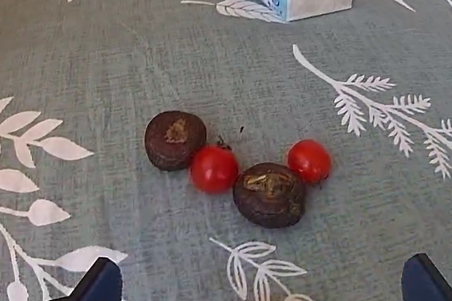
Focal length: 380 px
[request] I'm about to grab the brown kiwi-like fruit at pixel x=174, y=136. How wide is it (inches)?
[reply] Looks like 1.5in.
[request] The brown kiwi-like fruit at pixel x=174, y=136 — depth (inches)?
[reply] Its depth is about 8.8in.
